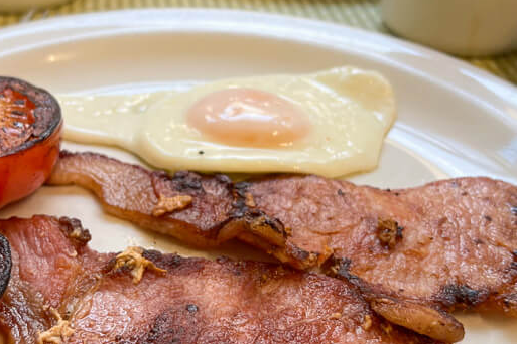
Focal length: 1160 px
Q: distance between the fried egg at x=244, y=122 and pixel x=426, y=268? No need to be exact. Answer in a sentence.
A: It comes to 9 centimeters.
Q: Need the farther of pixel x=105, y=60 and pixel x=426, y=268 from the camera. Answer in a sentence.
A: Pixel x=105, y=60 is the more distant one.
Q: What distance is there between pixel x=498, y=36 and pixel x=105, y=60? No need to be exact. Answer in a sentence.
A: It comes to 16 centimeters.
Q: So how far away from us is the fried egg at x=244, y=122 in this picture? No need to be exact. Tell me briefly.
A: Close to 42 centimeters.
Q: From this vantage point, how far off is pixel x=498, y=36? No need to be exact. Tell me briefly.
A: Estimated at 48 centimeters.
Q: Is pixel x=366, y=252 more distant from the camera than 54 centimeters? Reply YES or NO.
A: NO
